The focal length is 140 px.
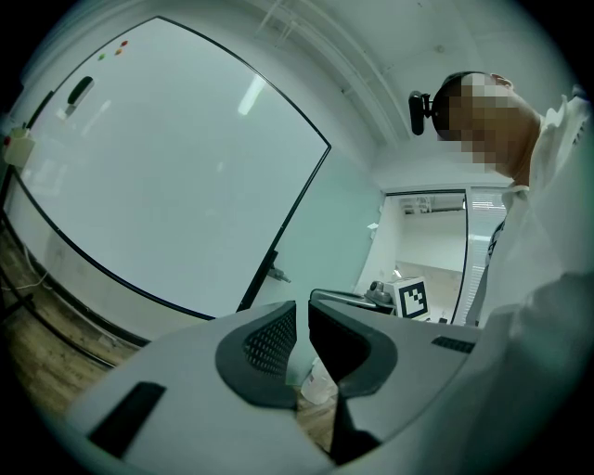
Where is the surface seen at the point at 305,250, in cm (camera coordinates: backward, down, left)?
(-109.2, 13.3, -6.1)

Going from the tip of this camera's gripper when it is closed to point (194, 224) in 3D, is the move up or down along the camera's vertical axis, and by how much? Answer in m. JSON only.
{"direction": "up", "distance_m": 0.080}

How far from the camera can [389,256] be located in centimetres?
190.2

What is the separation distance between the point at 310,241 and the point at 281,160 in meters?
0.715

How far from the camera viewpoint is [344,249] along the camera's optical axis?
3.797 ft

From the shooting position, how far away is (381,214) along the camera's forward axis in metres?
1.304

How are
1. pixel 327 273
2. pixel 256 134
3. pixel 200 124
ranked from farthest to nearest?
pixel 327 273 → pixel 256 134 → pixel 200 124

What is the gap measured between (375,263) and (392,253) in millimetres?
602

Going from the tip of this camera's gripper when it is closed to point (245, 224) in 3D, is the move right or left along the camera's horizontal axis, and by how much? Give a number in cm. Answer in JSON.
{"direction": "left", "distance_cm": 17.8}

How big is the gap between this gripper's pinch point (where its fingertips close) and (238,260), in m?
0.382

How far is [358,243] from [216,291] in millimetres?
1149

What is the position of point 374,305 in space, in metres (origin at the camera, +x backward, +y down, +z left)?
(-0.202, 0.120, -0.128)

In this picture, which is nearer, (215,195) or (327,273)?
(215,195)

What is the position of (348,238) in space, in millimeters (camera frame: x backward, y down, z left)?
(-1162, 41, -433)

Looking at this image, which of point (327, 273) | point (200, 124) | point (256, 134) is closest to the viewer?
point (200, 124)

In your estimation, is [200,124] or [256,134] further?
[256,134]

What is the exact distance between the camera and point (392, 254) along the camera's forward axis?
1.960 metres

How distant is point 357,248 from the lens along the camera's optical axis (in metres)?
1.205

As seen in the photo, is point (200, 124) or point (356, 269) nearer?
point (200, 124)

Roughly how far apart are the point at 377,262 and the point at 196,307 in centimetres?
188.5

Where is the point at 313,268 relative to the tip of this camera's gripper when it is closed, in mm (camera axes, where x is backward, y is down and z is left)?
(-994, 225, -114)

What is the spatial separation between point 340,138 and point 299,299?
1.689 m

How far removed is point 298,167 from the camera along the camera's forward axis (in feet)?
1.724

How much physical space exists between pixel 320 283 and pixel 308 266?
0.623 feet

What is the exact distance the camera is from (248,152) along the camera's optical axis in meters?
0.411

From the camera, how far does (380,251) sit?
66.56 inches

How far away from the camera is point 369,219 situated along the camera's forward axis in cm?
124.4
